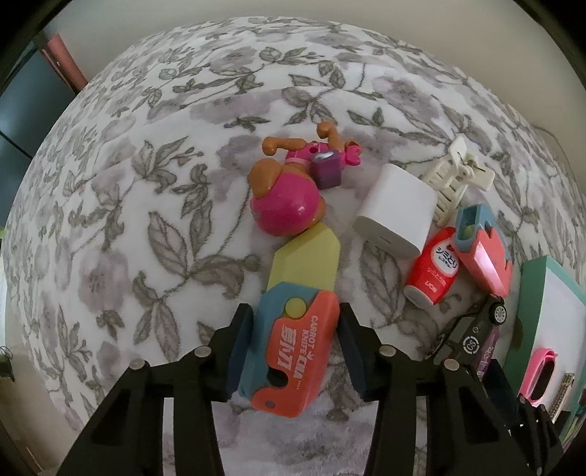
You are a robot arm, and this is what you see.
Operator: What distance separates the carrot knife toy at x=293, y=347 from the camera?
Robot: I'd say 3.7 in.
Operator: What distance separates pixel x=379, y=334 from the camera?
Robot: I'd say 4.7 in.
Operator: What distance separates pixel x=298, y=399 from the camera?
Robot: I'd say 3.5 in.
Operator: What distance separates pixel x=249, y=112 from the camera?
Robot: I'd say 6.2 in.
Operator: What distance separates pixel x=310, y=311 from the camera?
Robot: I'd say 3.9 in.
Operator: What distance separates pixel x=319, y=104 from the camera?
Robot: I'd say 6.1 in.
